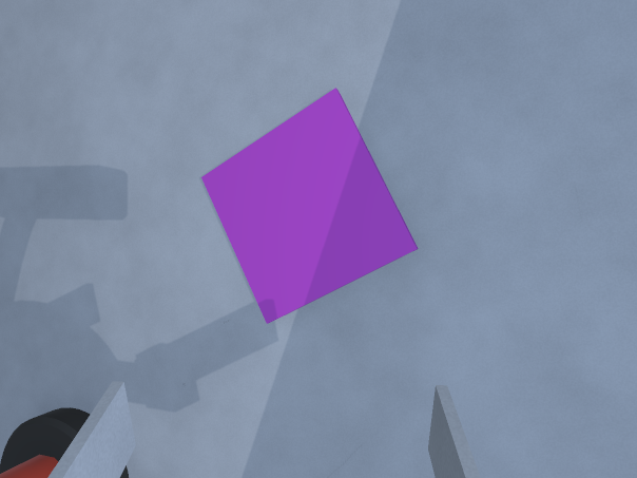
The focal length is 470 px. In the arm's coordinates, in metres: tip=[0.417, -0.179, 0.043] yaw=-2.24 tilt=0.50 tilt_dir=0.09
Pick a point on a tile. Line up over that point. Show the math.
Tile: pixel (307, 209)
Spot straight below the gripper: (379, 336)
Offset right in the picture ≈ -0.038 m
Offset up in the picture ≈ 0.062 m
Picture right, in the arm's axes = (cos(yaw), sin(yaw)) = (cos(-2.24), sin(-2.24)) = (-0.620, -0.784)
Picture up, in the arm's axes = (-sin(yaw), cos(yaw)) = (0.784, -0.620)
Move = offset right * picture right + offset up * picture up = -0.038 * (-0.620, -0.784) + 0.062 * (0.784, -0.620) = (0.072, -0.009) m
Target = tip + move = (0.417, -0.179) + (0.072, -0.009) = (0.489, -0.188) m
Length of the move = sqrt(0.072^2 + (-0.009)^2) = 0.073 m
Lined up before the move (within 0.02 m)? 0.073 >= 0.02, so no
